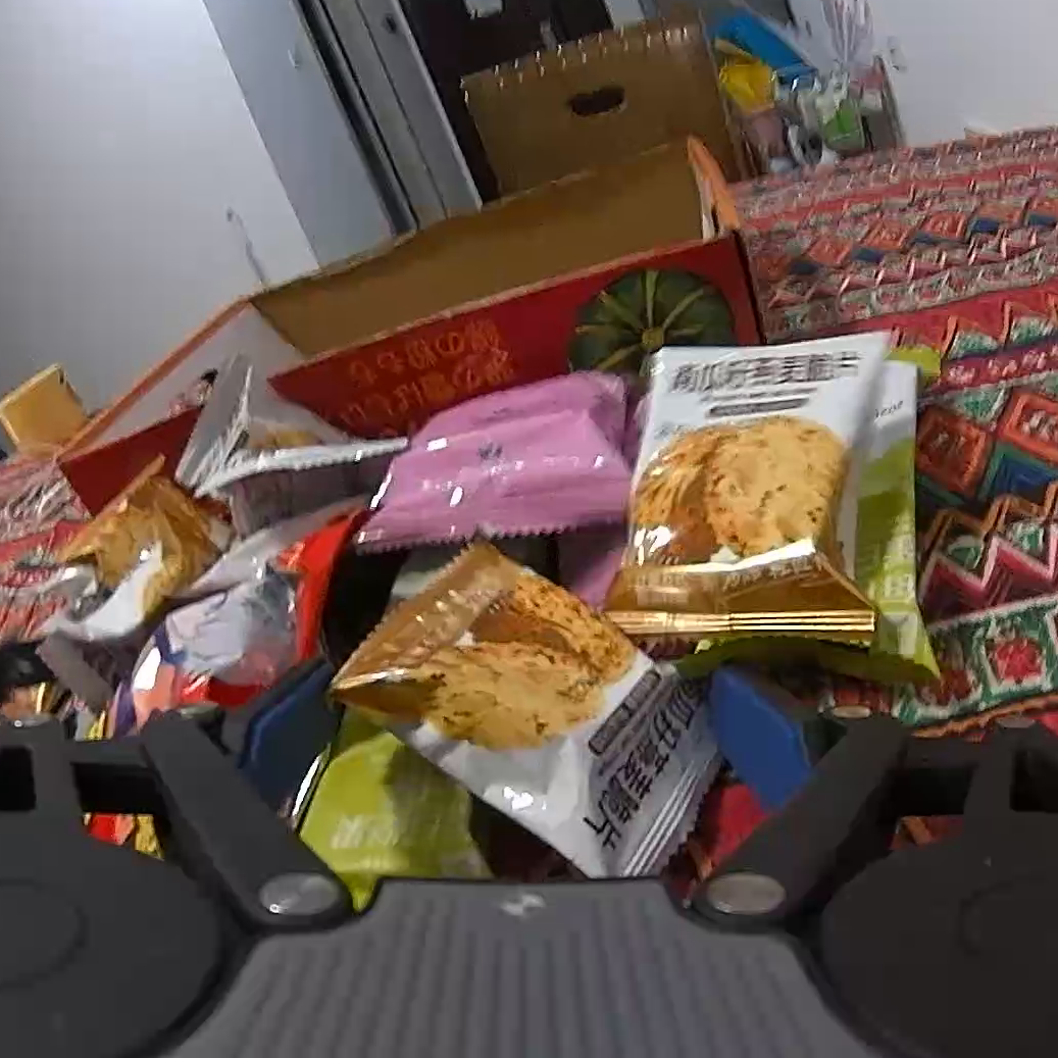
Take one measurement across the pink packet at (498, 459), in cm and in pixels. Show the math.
Real span ≈ 6.7 cm
Endpoints: (389, 471), (619, 447)
Apparent span = √((619 − 389)² + (471 − 447)²) = 231 px
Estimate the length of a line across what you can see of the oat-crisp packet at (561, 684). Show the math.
Real span ≈ 4.2 cm
Endpoints: (481, 798), (606, 621)
Apparent span = √((606 − 481)² + (798 − 621)²) = 217 px
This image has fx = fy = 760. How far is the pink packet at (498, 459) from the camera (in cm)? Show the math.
Depth = focal length × real span ÷ apparent span = 760 × 6.7 ÷ 231 = 22.0 cm
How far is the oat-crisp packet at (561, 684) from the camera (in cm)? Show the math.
Depth = focal length × real span ÷ apparent span = 760 × 4.2 ÷ 217 = 14.7 cm
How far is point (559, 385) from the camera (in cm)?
24.4
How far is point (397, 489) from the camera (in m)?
0.211
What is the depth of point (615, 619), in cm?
16.2
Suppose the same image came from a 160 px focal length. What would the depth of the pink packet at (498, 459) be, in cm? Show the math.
Depth = focal length × real span ÷ apparent span = 160 × 6.7 ÷ 231 = 4.6 cm
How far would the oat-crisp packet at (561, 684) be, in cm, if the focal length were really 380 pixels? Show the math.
Depth = focal length × real span ÷ apparent span = 380 × 4.2 ÷ 217 = 7.4 cm
